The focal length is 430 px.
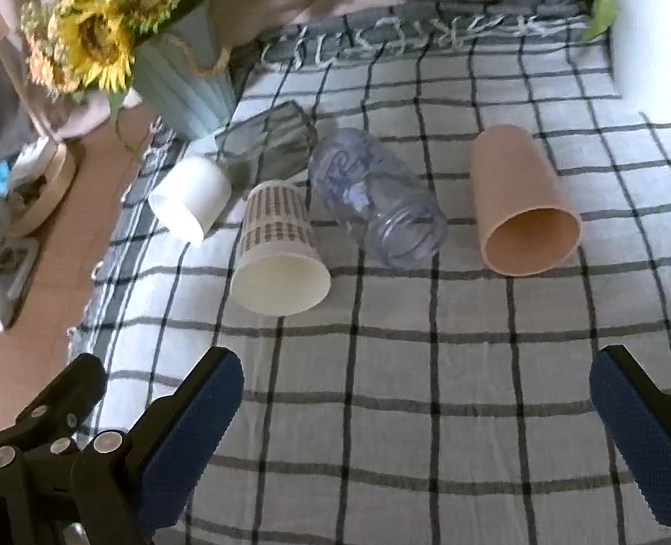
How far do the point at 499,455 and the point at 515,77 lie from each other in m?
0.40

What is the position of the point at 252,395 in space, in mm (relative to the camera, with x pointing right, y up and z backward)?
(-65, -94, -319)

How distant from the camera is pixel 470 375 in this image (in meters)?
0.28

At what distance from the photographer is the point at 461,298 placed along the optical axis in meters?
0.31

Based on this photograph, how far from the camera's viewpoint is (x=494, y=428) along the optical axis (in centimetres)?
25.5

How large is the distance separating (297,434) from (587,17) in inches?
22.29

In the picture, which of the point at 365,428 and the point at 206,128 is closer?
the point at 365,428

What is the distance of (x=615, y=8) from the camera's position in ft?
0.87

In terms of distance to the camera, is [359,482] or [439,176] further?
[439,176]

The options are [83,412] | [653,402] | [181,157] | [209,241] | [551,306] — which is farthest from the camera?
[181,157]

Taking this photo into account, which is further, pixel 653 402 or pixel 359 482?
pixel 359 482

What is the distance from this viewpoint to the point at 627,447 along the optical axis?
7.6 cm

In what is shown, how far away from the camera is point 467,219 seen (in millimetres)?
343

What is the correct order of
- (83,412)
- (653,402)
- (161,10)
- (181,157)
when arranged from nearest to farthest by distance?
(653,402) → (83,412) → (161,10) → (181,157)

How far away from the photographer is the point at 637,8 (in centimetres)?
25.8

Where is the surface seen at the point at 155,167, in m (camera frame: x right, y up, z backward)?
(-0.237, 0.127, -0.516)

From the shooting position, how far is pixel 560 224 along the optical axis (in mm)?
280

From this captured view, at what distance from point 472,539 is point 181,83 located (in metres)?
0.51

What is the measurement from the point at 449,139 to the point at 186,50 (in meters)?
0.30

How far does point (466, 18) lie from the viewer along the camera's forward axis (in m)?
0.46

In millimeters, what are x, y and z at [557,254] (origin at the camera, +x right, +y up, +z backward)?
(162, 11, -288)

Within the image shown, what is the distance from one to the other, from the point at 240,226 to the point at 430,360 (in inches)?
8.76

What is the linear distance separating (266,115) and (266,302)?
0.647 ft
